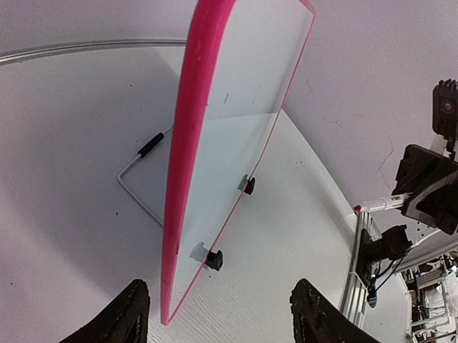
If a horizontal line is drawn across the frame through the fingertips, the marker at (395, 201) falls above it.
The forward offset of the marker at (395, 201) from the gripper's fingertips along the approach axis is 6.8 cm.
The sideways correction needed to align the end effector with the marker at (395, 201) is 13.5 cm right.
